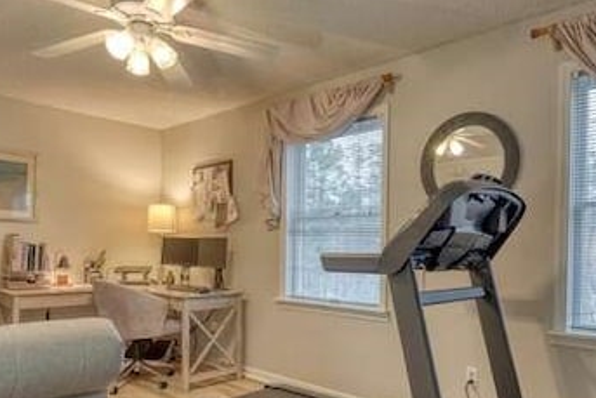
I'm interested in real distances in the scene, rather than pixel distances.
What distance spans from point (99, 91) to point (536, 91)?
127 inches

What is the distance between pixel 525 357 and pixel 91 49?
3199 mm

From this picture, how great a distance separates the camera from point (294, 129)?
12.9 feet

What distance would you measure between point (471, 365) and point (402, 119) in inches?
62.8

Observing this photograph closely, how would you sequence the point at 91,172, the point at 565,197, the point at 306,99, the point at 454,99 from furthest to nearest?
the point at 91,172
the point at 306,99
the point at 454,99
the point at 565,197

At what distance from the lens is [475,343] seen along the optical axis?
9.39 ft

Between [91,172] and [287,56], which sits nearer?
[287,56]

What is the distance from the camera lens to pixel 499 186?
79.0 inches

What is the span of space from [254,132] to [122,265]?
6.32ft

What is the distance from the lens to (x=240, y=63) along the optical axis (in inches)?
141

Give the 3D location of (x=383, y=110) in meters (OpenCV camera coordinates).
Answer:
(0.57, -0.57, 3.50)

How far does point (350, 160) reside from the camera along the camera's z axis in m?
3.75

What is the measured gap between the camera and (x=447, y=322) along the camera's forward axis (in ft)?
9.84

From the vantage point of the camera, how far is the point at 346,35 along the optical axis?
3.15m

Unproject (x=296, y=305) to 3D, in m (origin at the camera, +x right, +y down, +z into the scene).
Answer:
(-0.01, 0.82, 3.91)

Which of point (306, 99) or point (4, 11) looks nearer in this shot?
point (4, 11)

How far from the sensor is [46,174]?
466cm

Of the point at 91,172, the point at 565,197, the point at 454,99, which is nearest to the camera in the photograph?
the point at 565,197

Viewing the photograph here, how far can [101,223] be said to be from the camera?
4968 mm

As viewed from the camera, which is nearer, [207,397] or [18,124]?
[207,397]

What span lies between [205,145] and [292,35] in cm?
198

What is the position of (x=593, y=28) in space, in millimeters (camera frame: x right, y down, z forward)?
(1406, -796, 2512)

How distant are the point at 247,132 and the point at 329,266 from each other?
2.60 metres
